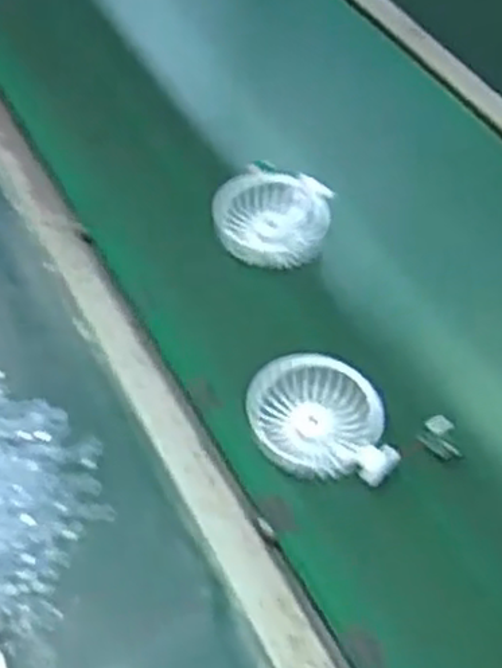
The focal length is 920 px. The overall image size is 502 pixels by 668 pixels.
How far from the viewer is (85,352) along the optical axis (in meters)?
0.70

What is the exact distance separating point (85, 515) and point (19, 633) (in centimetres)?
8.6

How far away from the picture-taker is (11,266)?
0.77 metres

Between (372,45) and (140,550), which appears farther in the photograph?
(372,45)

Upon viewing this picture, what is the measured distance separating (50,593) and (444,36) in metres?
0.80

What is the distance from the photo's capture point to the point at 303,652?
591 millimetres

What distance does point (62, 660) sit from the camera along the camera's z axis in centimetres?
57.6

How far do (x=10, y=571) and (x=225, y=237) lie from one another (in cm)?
33.3

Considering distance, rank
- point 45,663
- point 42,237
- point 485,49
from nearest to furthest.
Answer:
point 45,663 < point 42,237 < point 485,49

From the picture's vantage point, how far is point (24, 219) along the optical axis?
2.606 feet

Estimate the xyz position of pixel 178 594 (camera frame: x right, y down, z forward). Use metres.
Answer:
(-0.047, 0.167, 0.596)

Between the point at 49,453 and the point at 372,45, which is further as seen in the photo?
the point at 372,45

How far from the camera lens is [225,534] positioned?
0.63m

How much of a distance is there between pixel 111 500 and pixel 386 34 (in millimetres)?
753

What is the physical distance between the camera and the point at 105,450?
658mm

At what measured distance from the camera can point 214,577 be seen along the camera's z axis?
0.61m

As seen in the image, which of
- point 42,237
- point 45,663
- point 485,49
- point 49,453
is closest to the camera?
point 45,663

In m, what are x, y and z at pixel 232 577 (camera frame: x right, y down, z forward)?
(-0.013, 0.159, 0.610)

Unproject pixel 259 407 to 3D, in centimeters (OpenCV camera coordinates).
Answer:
(0.6, 5.4, 68.6)

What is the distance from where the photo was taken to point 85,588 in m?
0.60

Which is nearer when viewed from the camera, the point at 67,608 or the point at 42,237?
the point at 67,608

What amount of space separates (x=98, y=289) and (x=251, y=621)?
31.1 centimetres

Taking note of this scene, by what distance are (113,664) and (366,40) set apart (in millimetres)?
867
